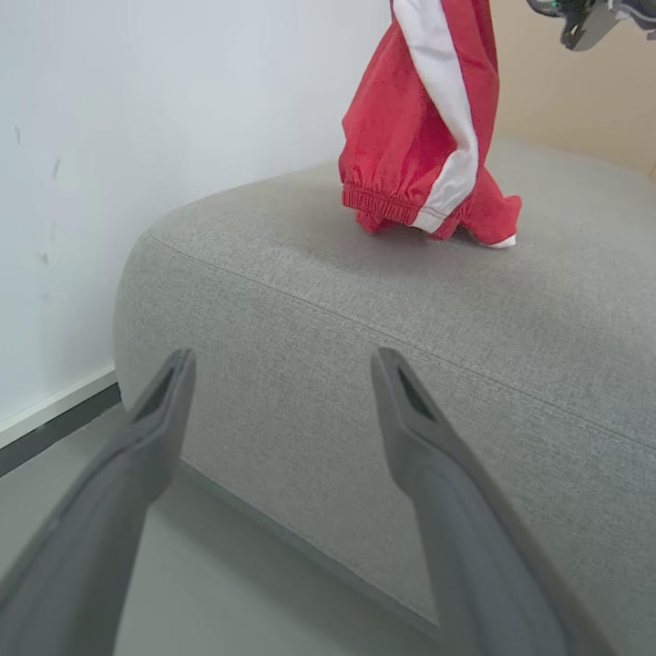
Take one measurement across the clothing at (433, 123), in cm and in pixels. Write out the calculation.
True span ≈ 10.5 cm
Edge pixels: (343, 123), (493, 123)
Span in pixels = 493 − 343 = 150 px
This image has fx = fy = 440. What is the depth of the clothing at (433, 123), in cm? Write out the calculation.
Distance from the camera = focal length × true span / span in pixels = 440 × 10.5 / 150 = 30.8 cm
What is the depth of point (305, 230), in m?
0.389
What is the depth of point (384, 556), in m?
0.351
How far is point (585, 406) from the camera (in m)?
0.269
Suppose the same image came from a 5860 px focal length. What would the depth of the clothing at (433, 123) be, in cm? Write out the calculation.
Distance from the camera = focal length × true span / span in pixels = 5860 × 10.5 / 150 = 410.2 cm
